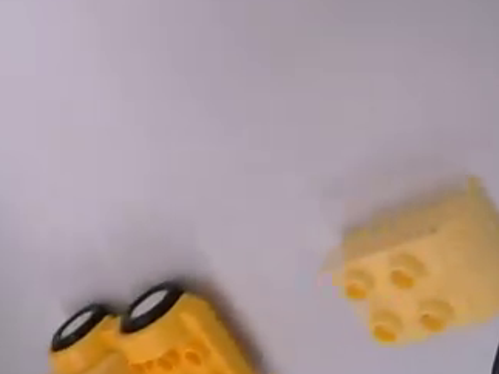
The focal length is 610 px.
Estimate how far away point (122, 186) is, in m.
0.239
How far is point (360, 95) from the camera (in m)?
0.177
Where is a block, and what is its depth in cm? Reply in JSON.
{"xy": [434, 265], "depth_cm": 16.7}
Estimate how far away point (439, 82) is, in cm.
16.5
